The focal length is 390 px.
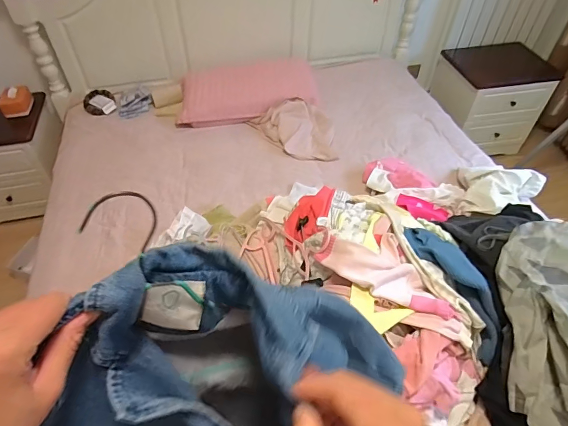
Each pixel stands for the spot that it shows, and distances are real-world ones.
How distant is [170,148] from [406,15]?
1.376 metres

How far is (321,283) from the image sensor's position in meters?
0.895

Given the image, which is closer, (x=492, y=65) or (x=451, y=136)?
(x=451, y=136)

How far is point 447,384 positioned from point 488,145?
1.859 metres

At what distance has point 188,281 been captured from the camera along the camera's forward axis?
13.12 inches

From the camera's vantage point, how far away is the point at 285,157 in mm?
1580

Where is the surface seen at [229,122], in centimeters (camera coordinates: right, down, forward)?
(-24.4, -40.1, 170.7)

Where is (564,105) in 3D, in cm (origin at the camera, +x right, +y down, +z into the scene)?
(154.7, -59.6, 223.3)

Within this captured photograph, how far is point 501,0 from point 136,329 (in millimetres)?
2436

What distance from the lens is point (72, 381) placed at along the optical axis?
12.34 inches

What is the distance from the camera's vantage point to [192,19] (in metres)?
1.757

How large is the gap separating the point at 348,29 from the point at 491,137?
0.976m

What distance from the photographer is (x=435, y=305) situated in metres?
0.798

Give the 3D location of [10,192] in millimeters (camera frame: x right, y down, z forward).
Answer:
(-1268, -93, 1725)

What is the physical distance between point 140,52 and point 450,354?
1.764 m

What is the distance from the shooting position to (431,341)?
0.760 meters

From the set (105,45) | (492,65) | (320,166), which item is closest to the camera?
(320,166)

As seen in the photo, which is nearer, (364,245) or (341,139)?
(364,245)

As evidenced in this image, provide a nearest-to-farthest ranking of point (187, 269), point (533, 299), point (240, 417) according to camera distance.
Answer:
point (187, 269) < point (240, 417) < point (533, 299)

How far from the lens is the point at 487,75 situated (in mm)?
2123

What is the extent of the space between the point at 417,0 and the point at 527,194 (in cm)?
113.6

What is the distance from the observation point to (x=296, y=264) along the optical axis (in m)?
0.945

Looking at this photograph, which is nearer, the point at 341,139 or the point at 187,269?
the point at 187,269
